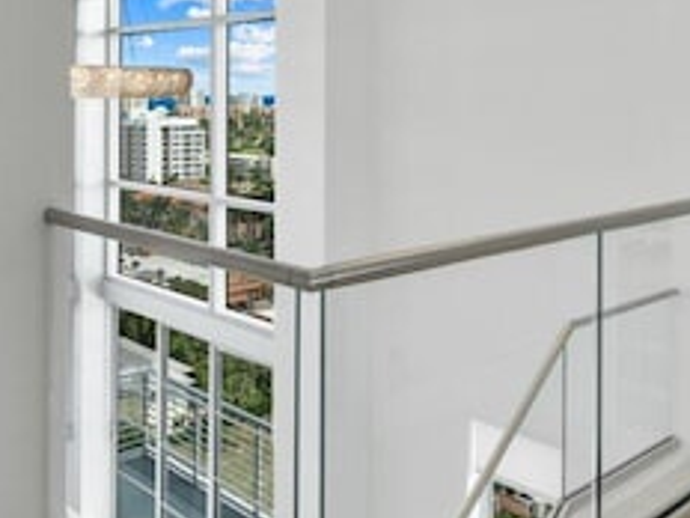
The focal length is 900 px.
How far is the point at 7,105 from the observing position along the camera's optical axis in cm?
220

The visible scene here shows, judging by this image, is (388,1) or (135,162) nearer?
(388,1)

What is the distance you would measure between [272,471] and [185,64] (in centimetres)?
648

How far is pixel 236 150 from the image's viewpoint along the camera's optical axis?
26.1ft

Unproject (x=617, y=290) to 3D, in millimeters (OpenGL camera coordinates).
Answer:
(884, -80, -3153)

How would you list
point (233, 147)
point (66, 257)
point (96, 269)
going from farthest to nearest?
1. point (233, 147)
2. point (96, 269)
3. point (66, 257)

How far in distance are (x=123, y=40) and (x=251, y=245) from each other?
278 centimetres

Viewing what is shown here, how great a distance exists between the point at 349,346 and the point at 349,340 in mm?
22

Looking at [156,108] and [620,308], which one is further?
[156,108]

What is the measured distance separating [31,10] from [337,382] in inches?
47.8

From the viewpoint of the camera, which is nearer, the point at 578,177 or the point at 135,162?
the point at 578,177

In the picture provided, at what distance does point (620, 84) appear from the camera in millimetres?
5397

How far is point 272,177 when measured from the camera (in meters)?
7.62

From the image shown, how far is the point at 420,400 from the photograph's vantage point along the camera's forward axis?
9.42ft

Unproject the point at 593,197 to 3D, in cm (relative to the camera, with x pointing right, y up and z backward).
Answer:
(148, 40, -567)

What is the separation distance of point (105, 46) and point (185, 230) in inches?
89.1

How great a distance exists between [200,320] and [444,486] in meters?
5.43

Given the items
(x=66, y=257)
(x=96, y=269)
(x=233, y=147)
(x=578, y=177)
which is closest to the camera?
(x=66, y=257)

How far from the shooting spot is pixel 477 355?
115 inches

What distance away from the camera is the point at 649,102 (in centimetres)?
527

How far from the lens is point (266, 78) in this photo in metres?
7.44

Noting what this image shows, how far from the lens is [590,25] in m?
5.49

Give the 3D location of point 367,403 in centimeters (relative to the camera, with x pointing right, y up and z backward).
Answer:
(4, -35, -242)
